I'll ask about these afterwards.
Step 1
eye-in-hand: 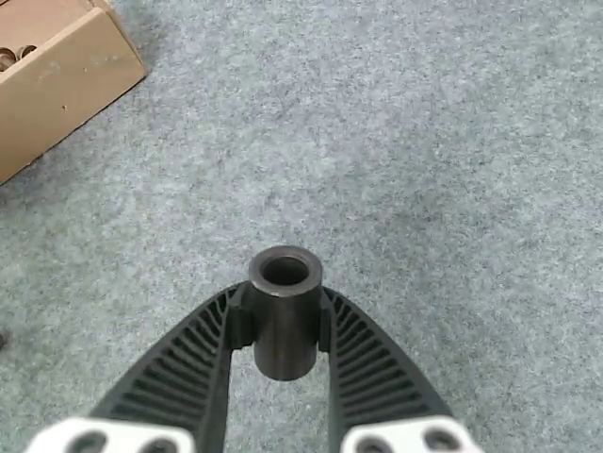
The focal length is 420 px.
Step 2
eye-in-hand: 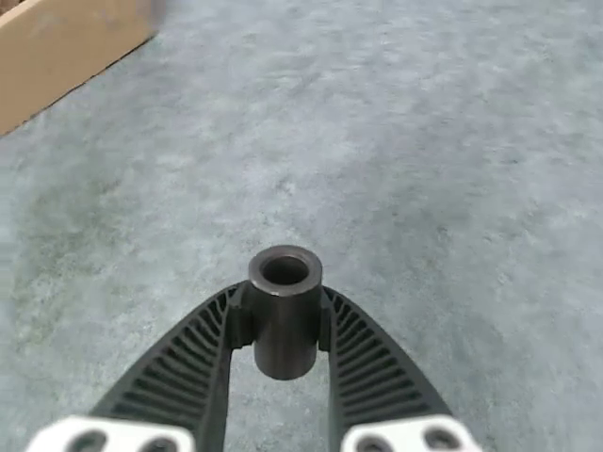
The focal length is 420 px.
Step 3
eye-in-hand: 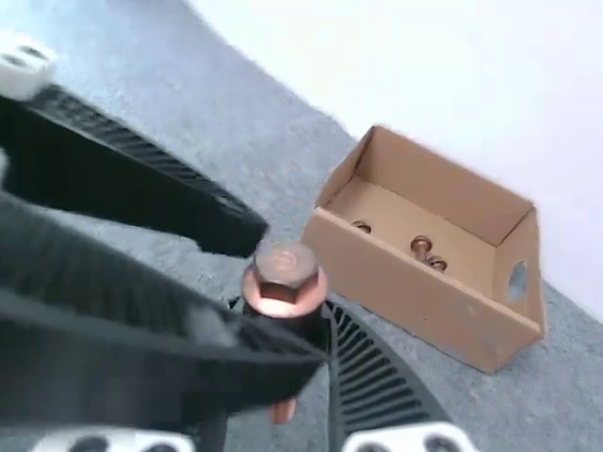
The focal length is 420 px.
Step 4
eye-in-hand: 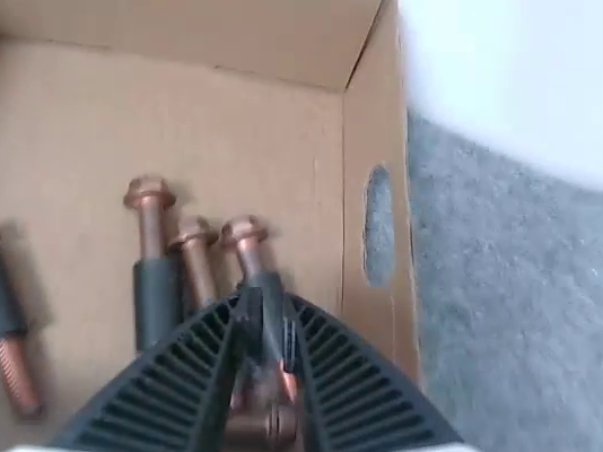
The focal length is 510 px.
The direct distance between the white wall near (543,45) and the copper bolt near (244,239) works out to 15.8 centimeters.
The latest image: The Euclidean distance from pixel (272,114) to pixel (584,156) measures 16.9 centimeters.
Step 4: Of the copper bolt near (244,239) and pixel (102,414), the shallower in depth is pixel (102,414).
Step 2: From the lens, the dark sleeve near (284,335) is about 11.9 centimeters away.
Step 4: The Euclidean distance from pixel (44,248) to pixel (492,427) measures 19.3 centimeters.
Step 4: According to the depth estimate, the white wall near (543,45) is 22.6 centimeters from the camera.
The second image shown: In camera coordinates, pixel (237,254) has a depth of 26.6 centimeters.
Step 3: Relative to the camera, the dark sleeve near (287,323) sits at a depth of 10.8 centimeters.
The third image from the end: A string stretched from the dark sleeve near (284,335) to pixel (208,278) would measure 15.4 centimeters.
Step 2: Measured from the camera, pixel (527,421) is 22.4 centimeters away.
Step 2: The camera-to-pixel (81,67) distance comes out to 30.4 centimeters.
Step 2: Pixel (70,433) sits 7.1 centimeters from the camera.
